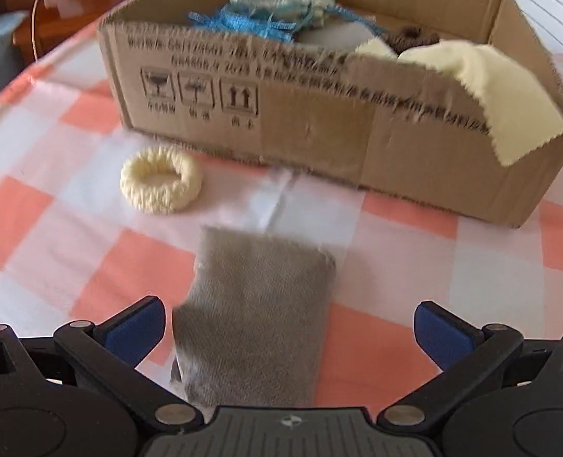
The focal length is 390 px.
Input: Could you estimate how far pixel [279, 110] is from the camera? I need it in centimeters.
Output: 18.0 centimeters
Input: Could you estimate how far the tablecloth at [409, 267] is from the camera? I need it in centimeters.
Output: 18.1 centimeters
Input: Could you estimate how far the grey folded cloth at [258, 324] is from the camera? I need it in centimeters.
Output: 14.6 centimeters
